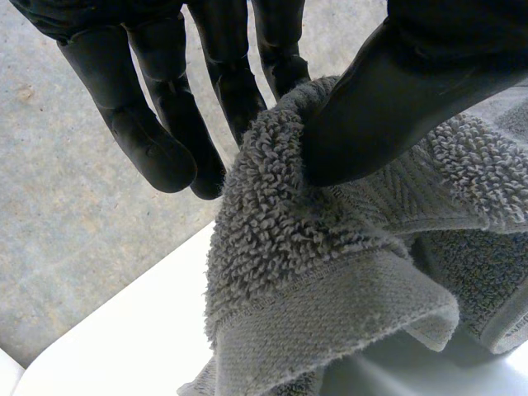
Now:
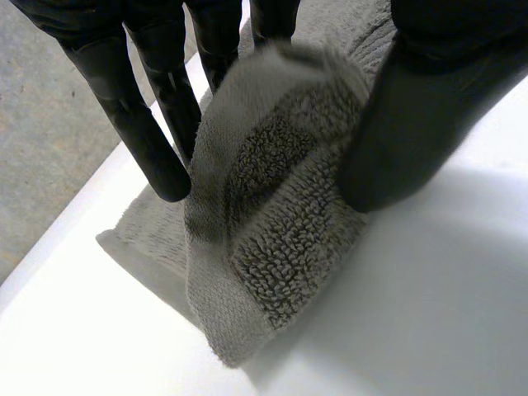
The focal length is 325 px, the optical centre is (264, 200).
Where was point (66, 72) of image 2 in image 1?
[148, 198]
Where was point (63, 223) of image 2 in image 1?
[108, 312]
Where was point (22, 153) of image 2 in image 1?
[99, 249]
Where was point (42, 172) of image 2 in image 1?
[107, 265]
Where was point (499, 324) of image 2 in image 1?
out of view
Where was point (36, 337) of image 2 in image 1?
out of view
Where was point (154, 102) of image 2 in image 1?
[204, 228]
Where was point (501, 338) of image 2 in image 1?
out of view
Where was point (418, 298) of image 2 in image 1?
out of view
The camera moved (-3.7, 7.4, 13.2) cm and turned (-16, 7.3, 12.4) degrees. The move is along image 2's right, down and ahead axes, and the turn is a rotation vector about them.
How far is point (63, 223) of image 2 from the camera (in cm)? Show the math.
Same point in image 1: (108, 312)
Lens distortion: small
Without the rotation = (108, 312) rotated by (16, -7.3, -12.4) degrees = (86, 256)
Shift in y = 256 − 223 = 33 px
Pixels from centre = 256 − 200 = 56 px
Depth = (focal length × move down − pixels from centre × move ahead) ÷ shift = (325 × 7.4 − 56 × 13.2) ÷ 33 = (2405 − 739.2) ÷ 33 = 1665.8 ÷ 33 = 50.5 cm
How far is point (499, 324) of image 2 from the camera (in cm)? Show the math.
Same point in image 1: out of view, so can't triangulate
Estimated depth ≈ 10.5 cm
